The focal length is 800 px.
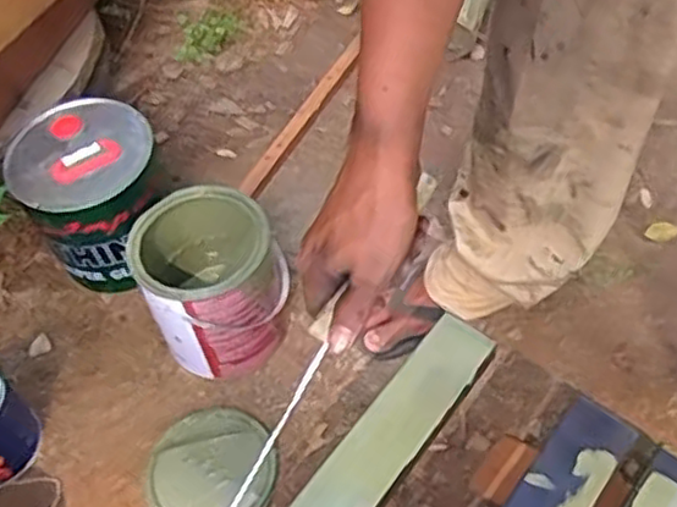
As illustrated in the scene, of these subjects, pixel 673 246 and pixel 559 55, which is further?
pixel 673 246

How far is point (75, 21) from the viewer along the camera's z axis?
1219 mm

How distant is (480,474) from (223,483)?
0.31 m

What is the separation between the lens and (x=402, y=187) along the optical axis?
49.1 cm

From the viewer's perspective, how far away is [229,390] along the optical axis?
1044 mm

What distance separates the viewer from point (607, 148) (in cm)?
73.4

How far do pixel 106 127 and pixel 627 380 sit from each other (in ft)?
2.45

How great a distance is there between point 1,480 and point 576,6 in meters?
0.83

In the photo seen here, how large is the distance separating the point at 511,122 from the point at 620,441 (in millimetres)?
295

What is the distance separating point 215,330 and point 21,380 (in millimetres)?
304

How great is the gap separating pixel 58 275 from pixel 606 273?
779 mm

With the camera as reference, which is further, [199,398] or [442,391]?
[199,398]

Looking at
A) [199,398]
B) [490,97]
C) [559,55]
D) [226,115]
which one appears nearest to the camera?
[559,55]

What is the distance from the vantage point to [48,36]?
3.778 feet

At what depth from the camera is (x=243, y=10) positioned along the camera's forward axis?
1468 millimetres

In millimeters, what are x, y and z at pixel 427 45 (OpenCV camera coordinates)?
(53, -125, 471)

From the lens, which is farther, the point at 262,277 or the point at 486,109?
the point at 262,277

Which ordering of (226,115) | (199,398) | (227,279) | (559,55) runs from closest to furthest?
(559,55) < (227,279) < (199,398) < (226,115)

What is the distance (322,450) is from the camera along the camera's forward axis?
38.95 inches

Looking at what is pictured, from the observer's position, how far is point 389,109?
477 millimetres

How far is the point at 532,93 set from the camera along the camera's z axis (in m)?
0.69

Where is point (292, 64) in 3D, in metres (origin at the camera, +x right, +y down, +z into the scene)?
(-0.080, -0.333, 1.397)

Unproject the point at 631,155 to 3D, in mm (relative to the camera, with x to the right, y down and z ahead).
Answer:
(276, -92, 733)
